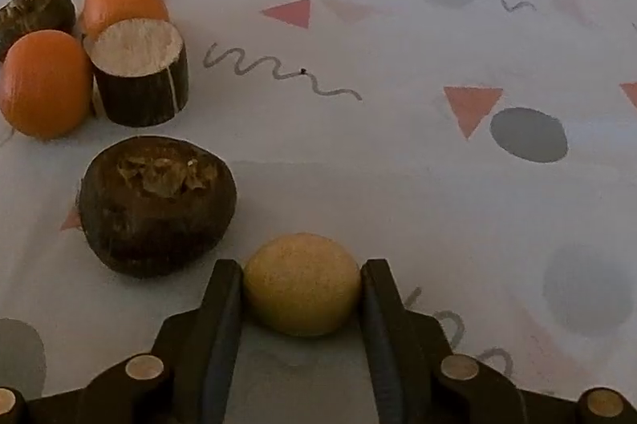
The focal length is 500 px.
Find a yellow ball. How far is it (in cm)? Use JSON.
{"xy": [299, 282], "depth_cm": 10.9}
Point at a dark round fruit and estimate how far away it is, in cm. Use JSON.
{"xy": [45, 7], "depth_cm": 19.7}
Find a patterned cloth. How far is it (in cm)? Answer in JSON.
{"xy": [598, 123], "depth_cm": 16.8}
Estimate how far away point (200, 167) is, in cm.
13.3
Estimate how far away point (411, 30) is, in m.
0.21
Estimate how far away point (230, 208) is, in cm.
13.3
